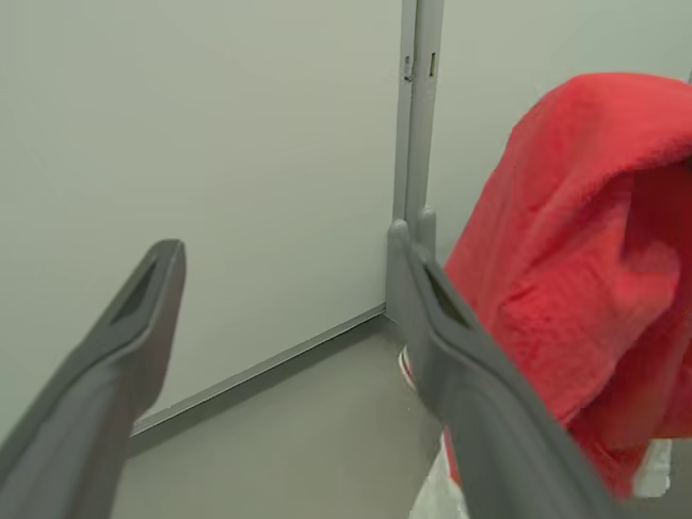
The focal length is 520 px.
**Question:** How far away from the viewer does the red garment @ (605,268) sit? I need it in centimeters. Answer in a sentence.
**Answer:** The depth of the red garment @ (605,268) is 18.0 cm.

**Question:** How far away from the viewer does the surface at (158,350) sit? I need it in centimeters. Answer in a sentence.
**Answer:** The depth of the surface at (158,350) is 8.5 cm.

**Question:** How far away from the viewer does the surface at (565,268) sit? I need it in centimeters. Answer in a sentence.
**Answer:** The depth of the surface at (565,268) is 18.4 cm.

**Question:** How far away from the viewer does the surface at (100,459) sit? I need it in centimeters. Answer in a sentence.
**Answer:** The depth of the surface at (100,459) is 6.6 cm.

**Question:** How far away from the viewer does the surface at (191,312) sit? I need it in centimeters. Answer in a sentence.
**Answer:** The depth of the surface at (191,312) is 67.3 cm.

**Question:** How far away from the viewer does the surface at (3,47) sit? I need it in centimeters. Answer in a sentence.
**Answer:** The depth of the surface at (3,47) is 41.5 cm.

